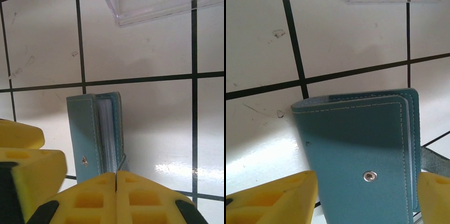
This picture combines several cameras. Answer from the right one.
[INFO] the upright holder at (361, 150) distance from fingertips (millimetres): 21
